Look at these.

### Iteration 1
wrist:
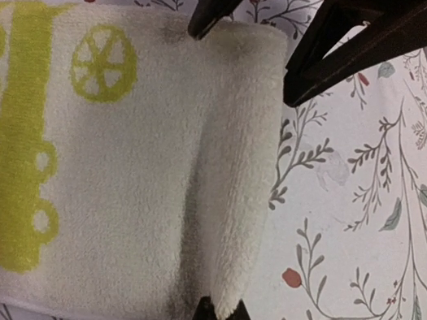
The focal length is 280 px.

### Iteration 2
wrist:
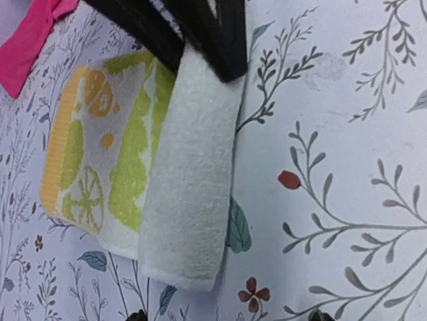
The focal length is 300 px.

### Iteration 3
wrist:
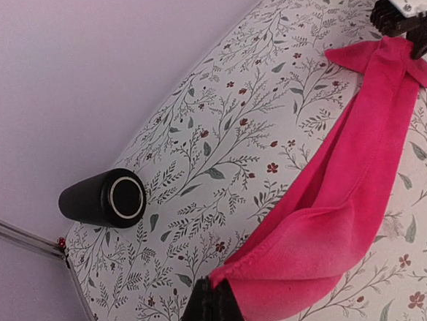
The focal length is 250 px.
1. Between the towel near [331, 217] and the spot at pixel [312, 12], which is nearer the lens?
In the depth comparison of the spot at pixel [312, 12] and the towel near [331, 217], the closer one is the towel near [331, 217].
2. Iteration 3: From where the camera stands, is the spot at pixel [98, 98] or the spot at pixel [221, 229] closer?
Between the spot at pixel [221, 229] and the spot at pixel [98, 98], the nearer to the camera turns out to be the spot at pixel [221, 229].
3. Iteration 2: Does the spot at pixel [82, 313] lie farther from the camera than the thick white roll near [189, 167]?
yep
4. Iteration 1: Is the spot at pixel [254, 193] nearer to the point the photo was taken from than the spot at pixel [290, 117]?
yep
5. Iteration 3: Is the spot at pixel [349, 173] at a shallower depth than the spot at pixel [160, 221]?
yep
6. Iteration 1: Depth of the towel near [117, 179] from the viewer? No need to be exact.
From the lens, the towel near [117, 179] is about 10 centimetres away.
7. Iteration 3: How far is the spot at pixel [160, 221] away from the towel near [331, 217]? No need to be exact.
From the spot at pixel [160, 221] to the towel near [331, 217] it is 26 centimetres.
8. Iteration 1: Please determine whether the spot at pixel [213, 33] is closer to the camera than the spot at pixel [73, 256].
nope
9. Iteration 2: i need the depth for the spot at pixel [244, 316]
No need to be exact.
From the lens, the spot at pixel [244, 316] is about 12 centimetres away.
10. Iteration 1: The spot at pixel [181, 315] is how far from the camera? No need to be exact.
From where the picture was taken, the spot at pixel [181, 315] is about 9 centimetres away.
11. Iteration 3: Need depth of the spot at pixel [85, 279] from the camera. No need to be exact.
The camera sees the spot at pixel [85, 279] at a depth of 41 centimetres.
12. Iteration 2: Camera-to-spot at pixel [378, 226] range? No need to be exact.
The spot at pixel [378, 226] lies at roughly 10 centimetres from the camera.
